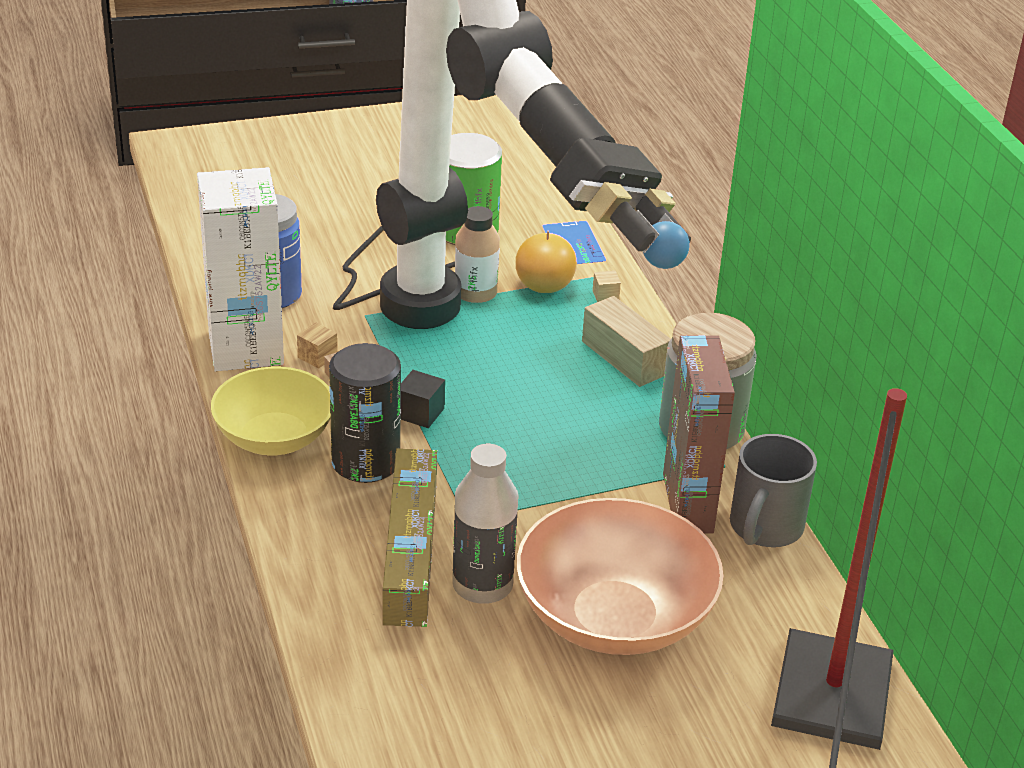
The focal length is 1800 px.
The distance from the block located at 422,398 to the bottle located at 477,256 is 0.22 metres.
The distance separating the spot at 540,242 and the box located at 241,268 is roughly 0.35 metres.
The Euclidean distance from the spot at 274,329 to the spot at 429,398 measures 0.19 metres.
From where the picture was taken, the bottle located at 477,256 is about 1.92 metres away.
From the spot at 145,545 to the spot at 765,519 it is 1.25 metres.
